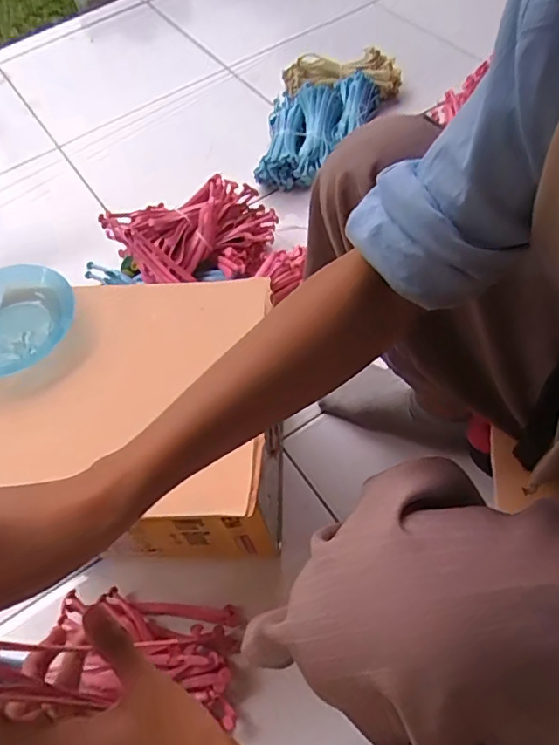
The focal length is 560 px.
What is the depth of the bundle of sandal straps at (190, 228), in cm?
84.5
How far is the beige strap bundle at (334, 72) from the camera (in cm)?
107.4
